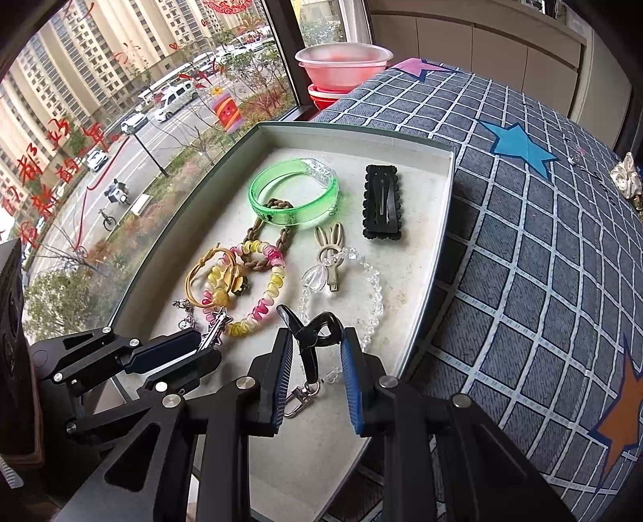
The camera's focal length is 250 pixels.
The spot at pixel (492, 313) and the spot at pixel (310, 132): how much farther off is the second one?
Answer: 8.8 centimeters
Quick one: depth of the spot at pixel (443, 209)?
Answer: 16.3 centimeters
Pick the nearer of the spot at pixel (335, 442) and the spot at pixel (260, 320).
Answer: the spot at pixel (335, 442)
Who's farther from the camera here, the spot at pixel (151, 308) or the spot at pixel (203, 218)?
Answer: the spot at pixel (203, 218)
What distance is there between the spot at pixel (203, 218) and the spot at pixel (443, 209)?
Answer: 21.2 centimeters
